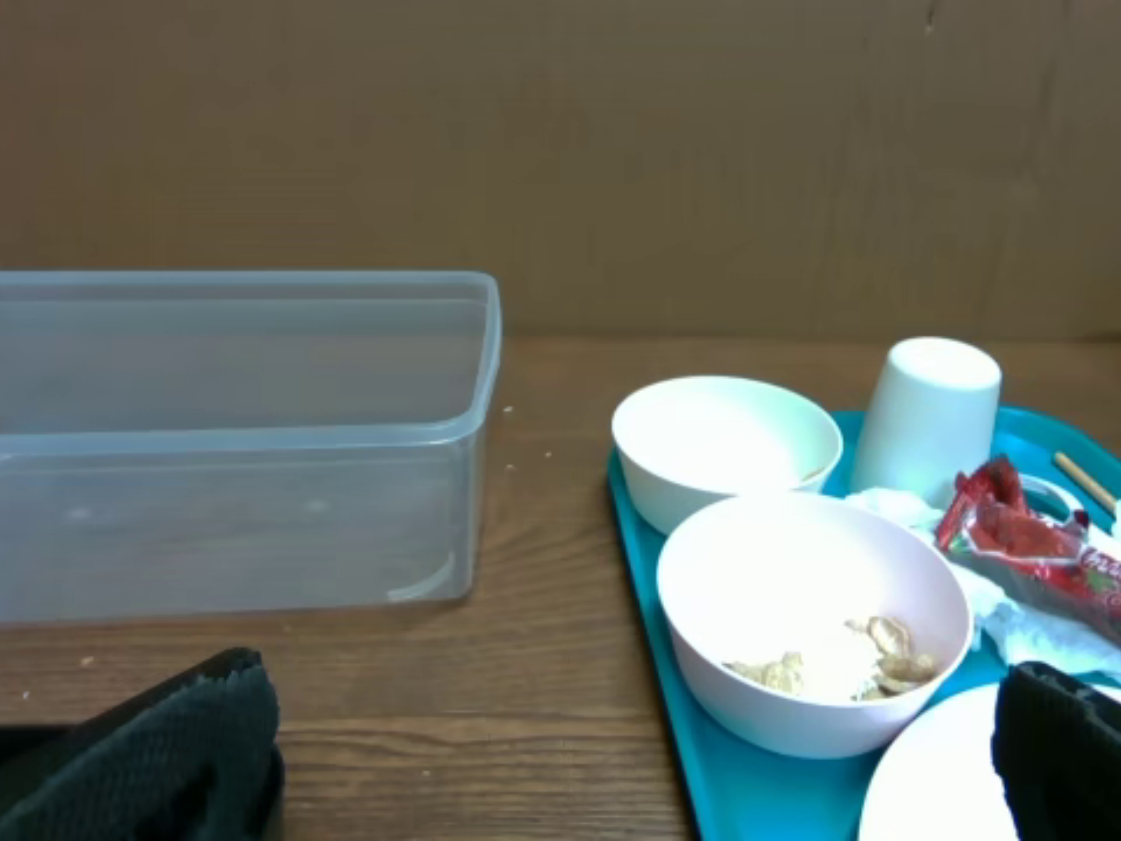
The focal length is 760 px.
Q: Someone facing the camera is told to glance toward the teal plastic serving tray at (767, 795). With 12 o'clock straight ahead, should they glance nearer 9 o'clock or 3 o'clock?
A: 9 o'clock
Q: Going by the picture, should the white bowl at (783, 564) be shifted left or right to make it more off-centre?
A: right
